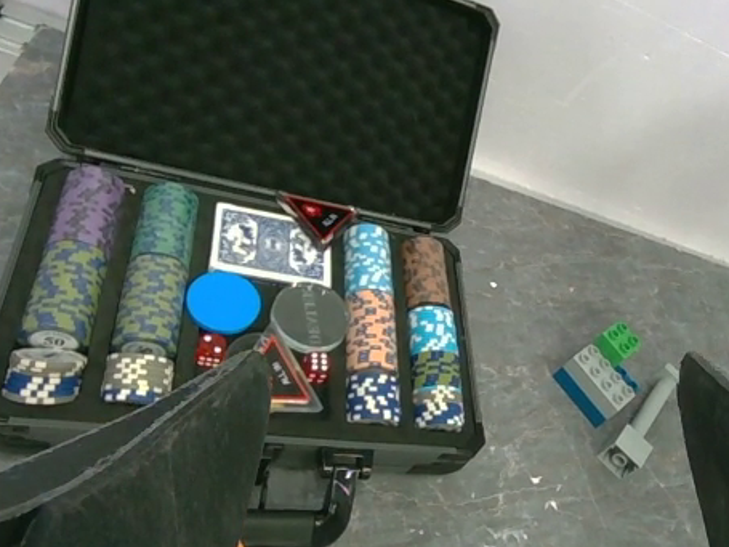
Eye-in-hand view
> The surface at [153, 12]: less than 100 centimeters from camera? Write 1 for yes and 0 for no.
1
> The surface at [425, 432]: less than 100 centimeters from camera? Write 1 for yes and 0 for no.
1
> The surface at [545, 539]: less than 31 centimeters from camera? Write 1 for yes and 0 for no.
0
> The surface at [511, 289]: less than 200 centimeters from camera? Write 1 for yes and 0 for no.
1
